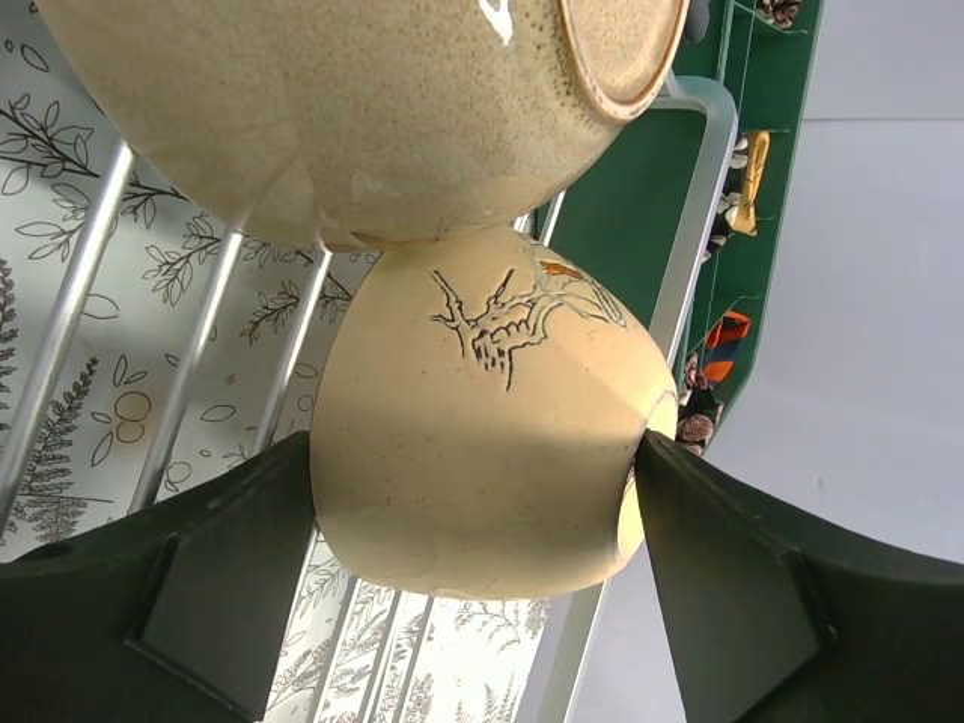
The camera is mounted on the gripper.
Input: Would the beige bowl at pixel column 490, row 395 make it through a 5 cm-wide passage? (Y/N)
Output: N.
